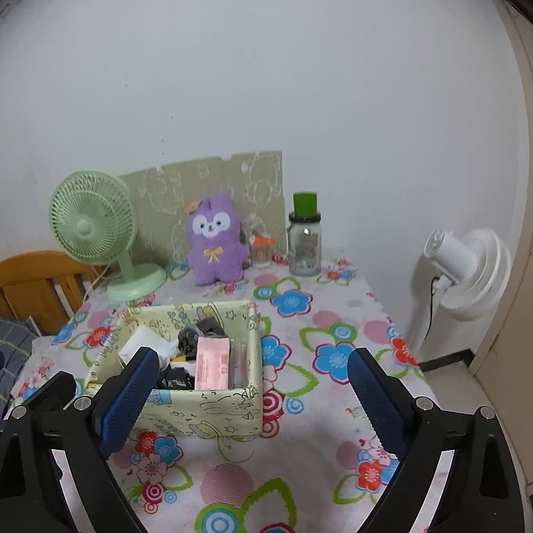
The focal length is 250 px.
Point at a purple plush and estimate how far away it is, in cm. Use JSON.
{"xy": [217, 256], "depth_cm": 56.3}
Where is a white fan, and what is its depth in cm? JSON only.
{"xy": [467, 256], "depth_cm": 50.3}
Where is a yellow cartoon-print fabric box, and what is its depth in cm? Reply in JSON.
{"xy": [233, 411], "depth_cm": 22.8}
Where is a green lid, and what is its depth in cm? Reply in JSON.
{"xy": [303, 200], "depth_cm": 50.2}
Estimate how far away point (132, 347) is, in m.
0.306
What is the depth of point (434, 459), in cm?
4.1
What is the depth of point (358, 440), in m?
0.234
